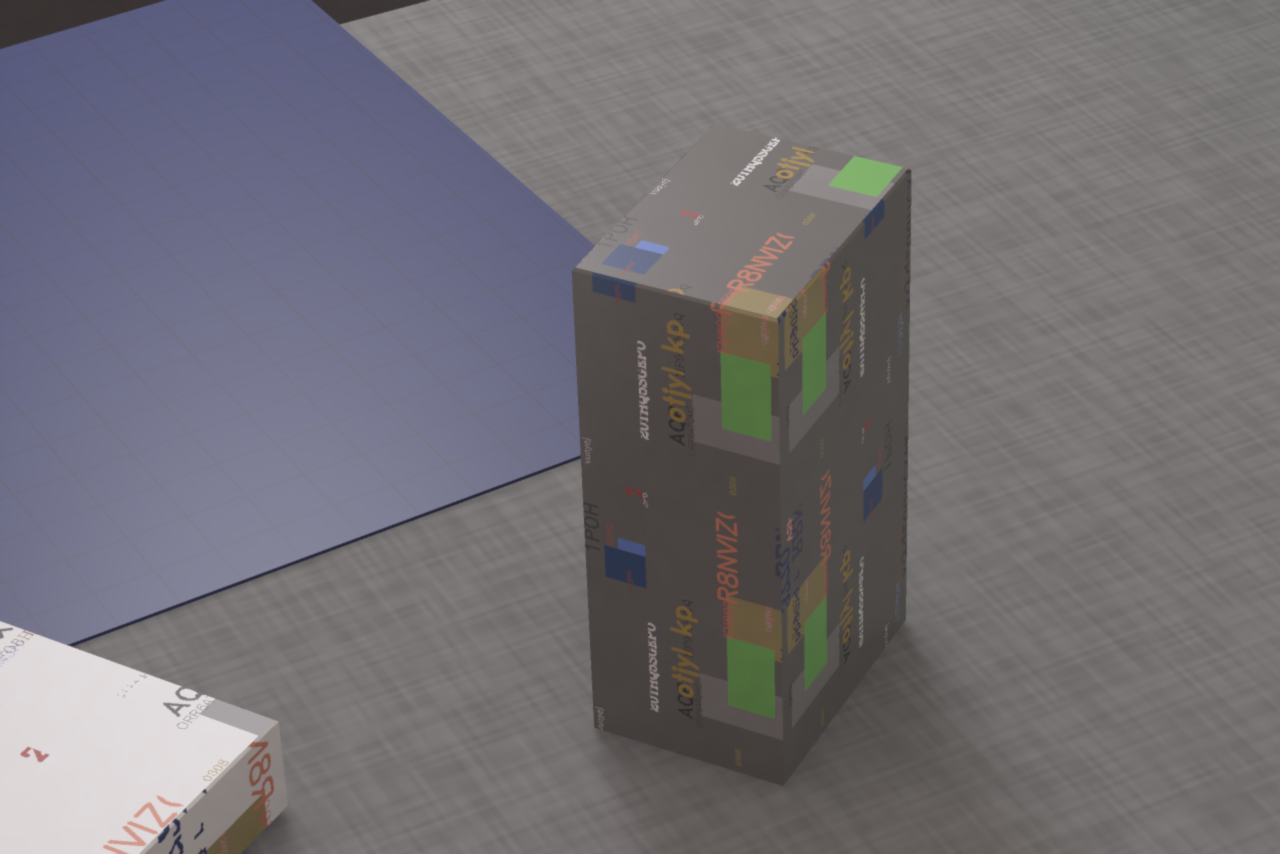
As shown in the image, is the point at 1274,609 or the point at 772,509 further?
the point at 1274,609

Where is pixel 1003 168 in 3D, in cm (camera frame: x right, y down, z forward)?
(13.4, -9.5, 135.0)

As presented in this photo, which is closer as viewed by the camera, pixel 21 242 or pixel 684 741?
pixel 684 741

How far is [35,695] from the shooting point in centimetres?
105.7

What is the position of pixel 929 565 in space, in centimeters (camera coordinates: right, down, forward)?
(9.1, 4.3, 115.2)

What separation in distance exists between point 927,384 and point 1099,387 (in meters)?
0.06

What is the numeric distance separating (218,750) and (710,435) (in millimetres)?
166

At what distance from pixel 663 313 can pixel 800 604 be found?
0.10 meters

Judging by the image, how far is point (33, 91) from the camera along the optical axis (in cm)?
141.7

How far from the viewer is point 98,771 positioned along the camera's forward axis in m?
1.03

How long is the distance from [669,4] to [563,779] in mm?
476

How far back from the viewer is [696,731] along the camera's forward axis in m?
1.07

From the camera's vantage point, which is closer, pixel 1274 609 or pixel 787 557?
pixel 787 557

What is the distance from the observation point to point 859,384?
1041 millimetres

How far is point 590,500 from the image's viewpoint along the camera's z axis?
104.1cm

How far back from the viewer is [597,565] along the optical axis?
105.4cm

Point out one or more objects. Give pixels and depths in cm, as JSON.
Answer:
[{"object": "box", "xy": [745, 447], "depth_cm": 100.3}]

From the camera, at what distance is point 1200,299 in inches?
50.11
